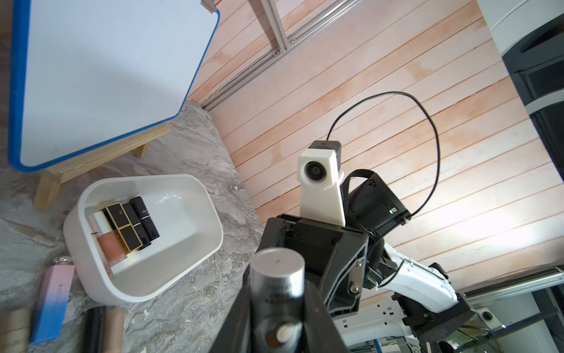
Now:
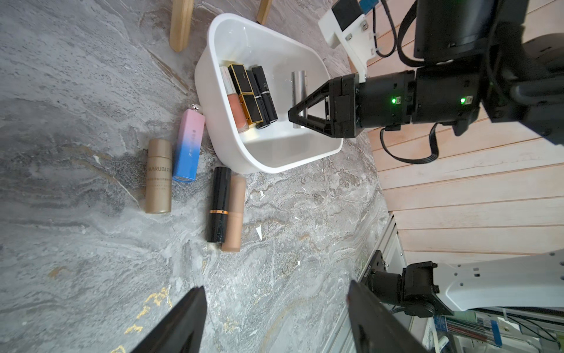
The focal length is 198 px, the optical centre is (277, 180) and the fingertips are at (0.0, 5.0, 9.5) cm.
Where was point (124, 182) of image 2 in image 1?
out of view
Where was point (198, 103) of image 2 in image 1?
[67, 252]
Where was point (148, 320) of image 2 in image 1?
out of view
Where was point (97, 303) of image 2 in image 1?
out of view
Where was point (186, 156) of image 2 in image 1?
[49, 315]
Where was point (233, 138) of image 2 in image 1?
[103, 284]
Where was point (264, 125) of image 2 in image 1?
[145, 246]
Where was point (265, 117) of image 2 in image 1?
[144, 240]
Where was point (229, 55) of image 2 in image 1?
[103, 198]
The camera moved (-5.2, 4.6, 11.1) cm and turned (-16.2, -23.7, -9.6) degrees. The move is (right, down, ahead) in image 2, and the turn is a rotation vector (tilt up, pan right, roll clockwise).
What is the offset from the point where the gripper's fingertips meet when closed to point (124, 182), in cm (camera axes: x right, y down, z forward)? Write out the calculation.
Same point in image 1: out of view, so can't triangulate
Estimated depth ≈ 17.1 cm
Right of the camera = (x − centre x) × depth ÷ focal length = (124 − 277) × 17.1 ÷ 198 = -13.2 cm
Down from the camera = (y − centre y) × depth ÷ focal length = (182 − 180) × 17.1 ÷ 198 = 0.2 cm
Offset = (right, down, depth) − fingertips = (-13.2, 0.2, 17.1) − (0.0, 5.0, 9.5) = (-13.2, -4.8, 7.6) cm
Between the fingers? no
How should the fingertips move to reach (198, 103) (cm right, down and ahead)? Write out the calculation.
Same point in image 1: (67, 252)
Lens distortion: small, but non-square pixels can throw off triangulation
Estimated depth ≈ 23.3 cm
Right of the camera ≈ -9.2 cm
Down from the camera ≈ -8.5 cm
Offset = (right, down, depth) − fingertips = (-9.2, -8.5, 23.3) − (0.0, 5.0, 9.5) = (-9.2, -13.5, 13.8) cm
Between the fingers? no
